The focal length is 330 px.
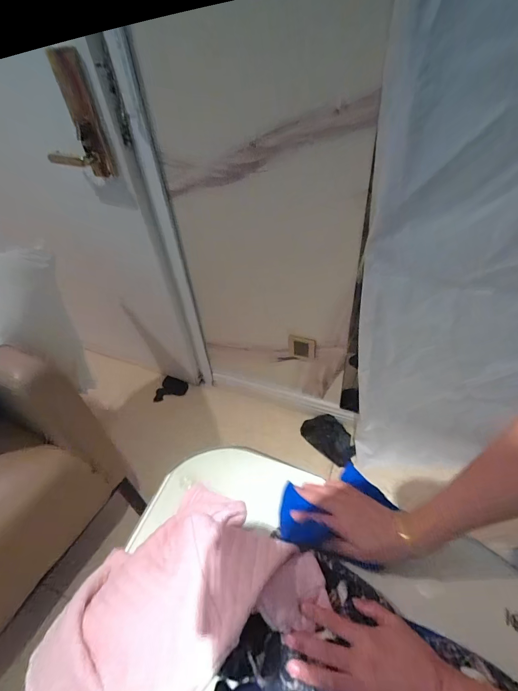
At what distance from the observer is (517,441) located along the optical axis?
317mm

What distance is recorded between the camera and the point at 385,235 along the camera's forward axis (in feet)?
2.380

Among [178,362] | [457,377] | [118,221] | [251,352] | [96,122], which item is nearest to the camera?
[96,122]

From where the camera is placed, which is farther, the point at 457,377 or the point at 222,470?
the point at 457,377

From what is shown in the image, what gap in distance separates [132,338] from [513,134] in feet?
3.924

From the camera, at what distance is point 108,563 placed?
1.435 feet

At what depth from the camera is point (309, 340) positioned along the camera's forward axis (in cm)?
104.6

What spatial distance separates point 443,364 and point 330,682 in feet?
2.495

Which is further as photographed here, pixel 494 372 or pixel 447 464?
pixel 447 464

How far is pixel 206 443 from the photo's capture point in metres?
1.523

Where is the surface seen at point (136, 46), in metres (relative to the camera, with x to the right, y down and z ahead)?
(-0.255, -0.619, 0.685)

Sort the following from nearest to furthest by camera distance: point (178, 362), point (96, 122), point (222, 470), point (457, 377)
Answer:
point (222, 470)
point (96, 122)
point (457, 377)
point (178, 362)

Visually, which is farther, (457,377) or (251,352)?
(251,352)

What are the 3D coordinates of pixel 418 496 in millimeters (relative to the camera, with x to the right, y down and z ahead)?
(497, 470, 1027)

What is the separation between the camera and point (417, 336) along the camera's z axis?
85.7cm

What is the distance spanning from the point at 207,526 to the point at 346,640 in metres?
0.189

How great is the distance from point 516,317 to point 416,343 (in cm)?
21.7

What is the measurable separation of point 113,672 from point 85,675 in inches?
1.41

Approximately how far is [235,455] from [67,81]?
847 mm

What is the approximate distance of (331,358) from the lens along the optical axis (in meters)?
1.080

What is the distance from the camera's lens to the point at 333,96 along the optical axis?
1.898 feet

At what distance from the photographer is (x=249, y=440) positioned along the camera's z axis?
151.6 cm

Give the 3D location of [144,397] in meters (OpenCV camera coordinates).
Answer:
(-0.482, 0.217, 1.389)
